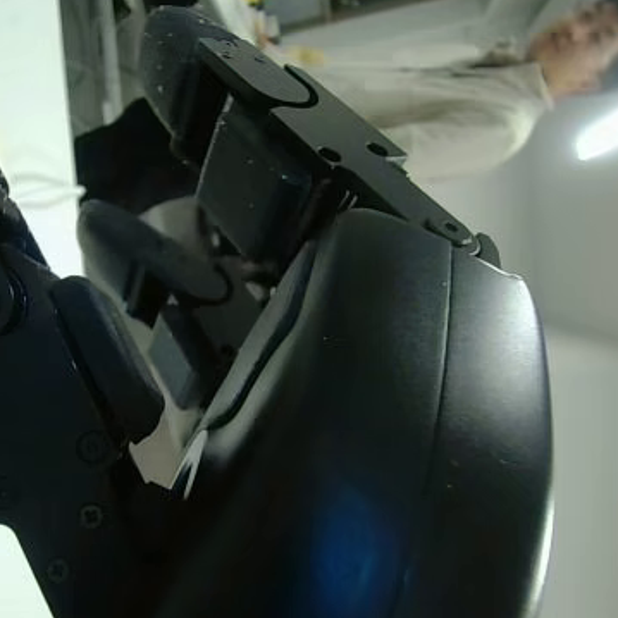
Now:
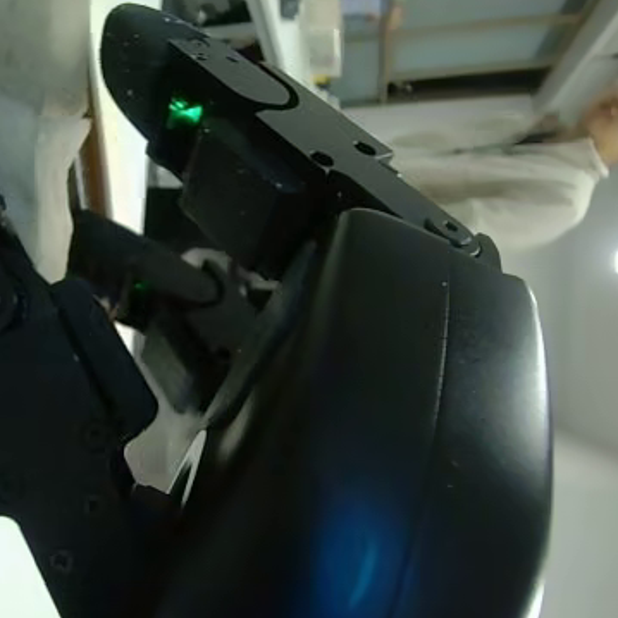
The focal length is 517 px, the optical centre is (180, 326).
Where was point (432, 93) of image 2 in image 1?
[377, 2]
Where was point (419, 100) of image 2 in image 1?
[365, 13]
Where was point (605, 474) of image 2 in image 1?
[585, 357]
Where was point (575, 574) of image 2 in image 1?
[567, 454]
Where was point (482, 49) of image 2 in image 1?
out of view
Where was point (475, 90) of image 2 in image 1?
out of view
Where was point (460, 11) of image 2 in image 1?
out of view
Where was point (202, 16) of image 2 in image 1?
out of view
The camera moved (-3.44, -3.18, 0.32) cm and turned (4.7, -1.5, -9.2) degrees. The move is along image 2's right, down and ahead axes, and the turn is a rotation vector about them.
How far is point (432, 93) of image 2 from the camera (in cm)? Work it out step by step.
In image 1: (377, 2)
Lens distortion: small
With the camera's turn undone = (377, 2) rotated by (-4.7, 1.5, 9.2) degrees = (428, 90)
Shift in x = 428 - 432 = -4 px, too small to triangulate
Depth ≈ 459.7 cm
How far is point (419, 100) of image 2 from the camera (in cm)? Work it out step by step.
In image 1: (365, 13)
Lens distortion: small
With the camera's turn undone = (365, 13) rotated by (-4.7, 1.5, 9.2) degrees = (415, 98)
Shift in x = 415 - 419 = -4 px, too small to triangulate
Depth ≈ 465.3 cm
